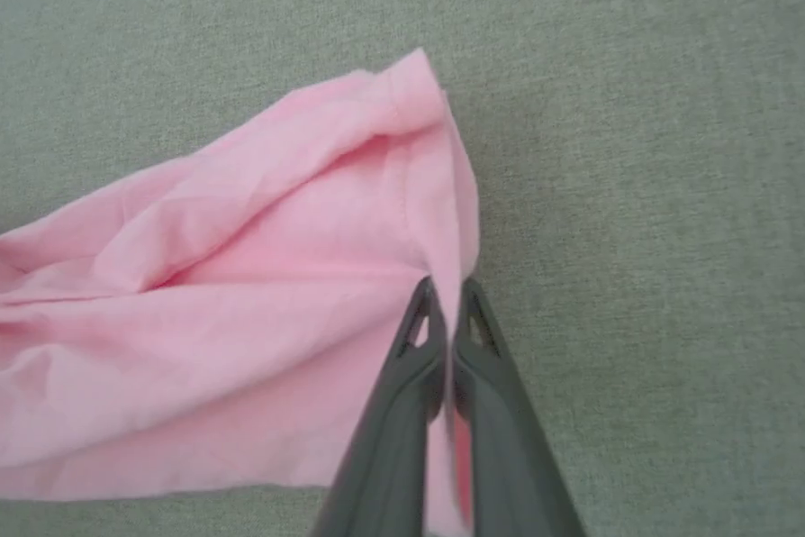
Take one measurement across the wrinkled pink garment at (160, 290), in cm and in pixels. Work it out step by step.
Physical span ≈ 12.4 cm
Edge pixels: (124, 178), (225, 486)
Span in the image = sqrt((225 - 124)^2 + (486 - 178)^2) = 324 px
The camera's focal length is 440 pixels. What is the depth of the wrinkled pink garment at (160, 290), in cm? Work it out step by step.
Distance = focal length * physical span / span in the image = 440 * 12.4 / 324 = 16.8 cm
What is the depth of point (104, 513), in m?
0.173
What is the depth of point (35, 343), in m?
0.172
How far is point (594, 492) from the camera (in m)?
0.134
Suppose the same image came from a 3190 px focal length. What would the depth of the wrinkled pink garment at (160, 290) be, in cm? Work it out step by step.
Distance = focal length * physical span / span in the image = 3190 * 12.4 / 324 = 122.1 cm
